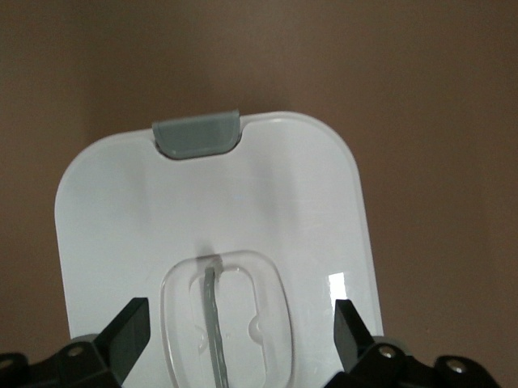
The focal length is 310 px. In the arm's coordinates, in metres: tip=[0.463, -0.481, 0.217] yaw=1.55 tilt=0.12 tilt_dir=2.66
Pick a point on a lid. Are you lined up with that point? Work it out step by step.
Lid: at (241, 242)
Spot straight below the gripper: (243, 281)
Error right in the picture ≈ -0.001 m
Error up in the picture ≈ 0.030 m
Picture right, in the arm's axes = (cos(yaw), sin(yaw)) = (cos(1.55), sin(1.55)) = (0.021, 1.000)
Picture up, in the arm's axes = (-sin(yaw), cos(yaw)) = (-1.000, 0.021)
Move = error right × picture right + error up × picture up = -0.001 × (0.021, 1.000) + 0.030 × (-1.000, 0.021) = (-0.030, 0.000) m
Goal = tip + move = (0.463, -0.481) + (-0.030, 0.000) = (0.433, -0.481) m
Distance to move = √((-0.030)² + 0.000²) = 0.030 m
Lined up (within 0.02 m)? 0.030 ≥ 0.02, so no
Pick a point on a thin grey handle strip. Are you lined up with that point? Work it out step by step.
Thin grey handle strip: at (209, 297)
Spot straight below the gripper: (243, 281)
Error right in the picture ≈ -0.026 m
Error up in the picture ≈ -0.011 m
Picture right, in the arm's axes = (cos(yaw), sin(yaw)) = (cos(1.55), sin(1.55)) = (0.021, 1.000)
Picture up, in the arm's axes = (-sin(yaw), cos(yaw)) = (-1.000, 0.021)
Move = error right × picture right + error up × picture up = -0.026 × (0.021, 1.000) + (-0.011) × (-1.000, 0.021) = (0.010, -0.026) m
Goal = tip + move = (0.463, -0.481) + (0.010, -0.026) = (0.473, -0.507) m
Distance to move = √(0.010² + (-0.026)²) = 0.028 m
Lined up (within 0.02 m)? 0.028 ≥ 0.02, so no
